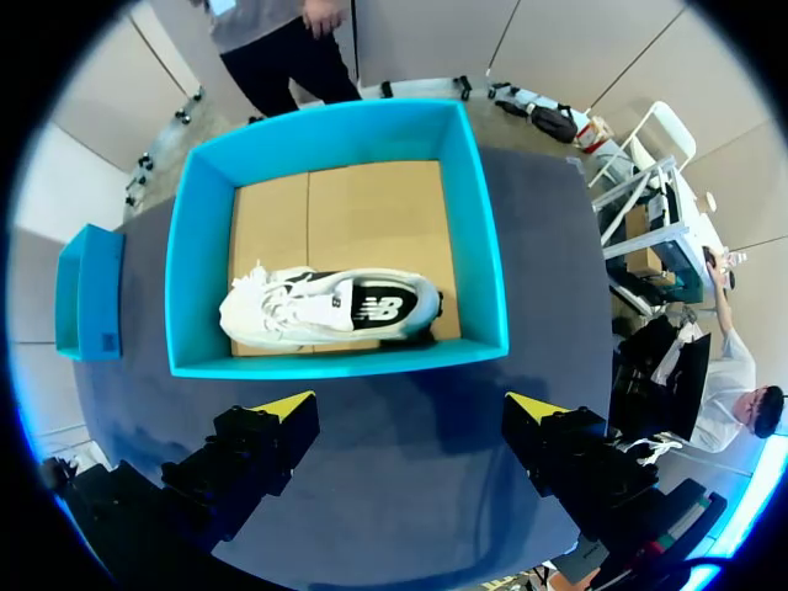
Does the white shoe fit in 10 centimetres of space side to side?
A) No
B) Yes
B
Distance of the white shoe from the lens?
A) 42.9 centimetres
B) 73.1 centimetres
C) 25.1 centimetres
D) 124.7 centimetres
C
